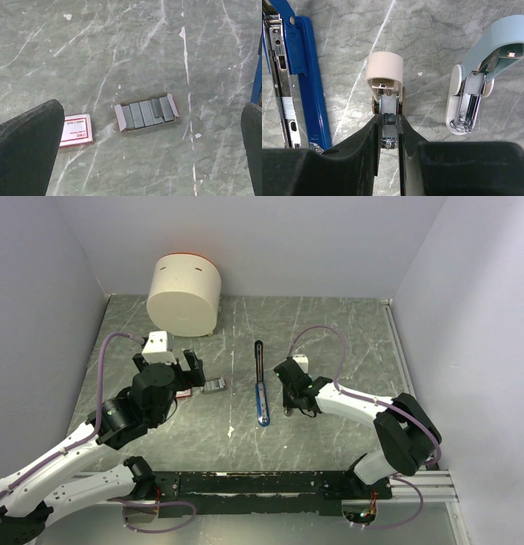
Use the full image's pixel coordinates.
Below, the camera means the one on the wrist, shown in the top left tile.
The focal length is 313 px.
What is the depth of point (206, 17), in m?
0.522
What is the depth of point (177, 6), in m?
0.519
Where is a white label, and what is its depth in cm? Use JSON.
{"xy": [76, 131], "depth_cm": 38.8}
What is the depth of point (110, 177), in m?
0.388
